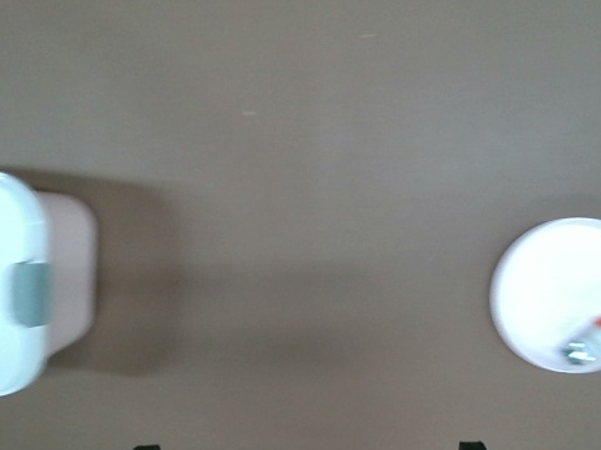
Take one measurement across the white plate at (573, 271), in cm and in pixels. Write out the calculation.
Real span ≈ 18.1 cm
Edges: (576, 219), (576, 372)
Apparent span = 372 - 219 = 153 px
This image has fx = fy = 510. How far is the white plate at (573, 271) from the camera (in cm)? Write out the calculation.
Depth = focal length * real span / apparent span = 510 * 18.1 / 153 = 60.3 cm
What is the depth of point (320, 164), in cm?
61.4
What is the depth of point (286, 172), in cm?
62.0
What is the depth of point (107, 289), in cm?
66.3
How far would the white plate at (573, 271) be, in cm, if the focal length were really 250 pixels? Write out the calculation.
Depth = focal length * real span / apparent span = 250 * 18.1 / 153 = 29.6 cm
